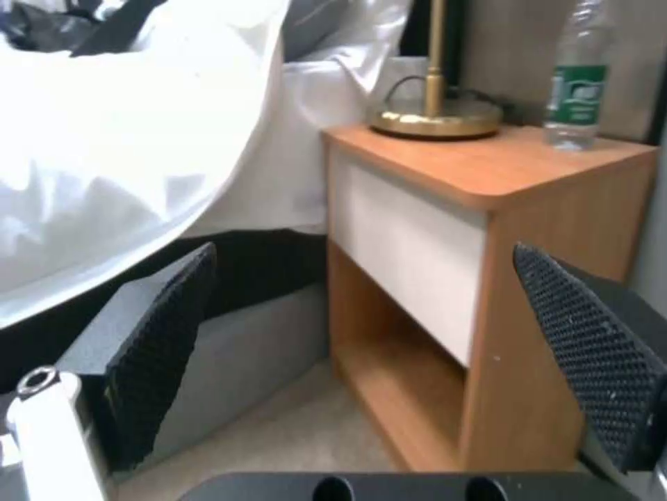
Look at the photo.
So how far away from us is point (406, 421) in this picture, in cm? Round it. 68 cm.
If I'm looking through this camera, how far away is point (580, 46), in cm? Round it. 41 cm.
how far apart point (580, 46) and point (284, 200)
(in cm) Round it. 46 cm.
Estimate the distance between the camera and point (620, 95). (in cm) Round it. 46 cm.
Estimate the camera's range to point (304, 136). (in cm) Round it. 60 cm.
Depth estimate for point (284, 200), please. (in cm) Round it. 61 cm.
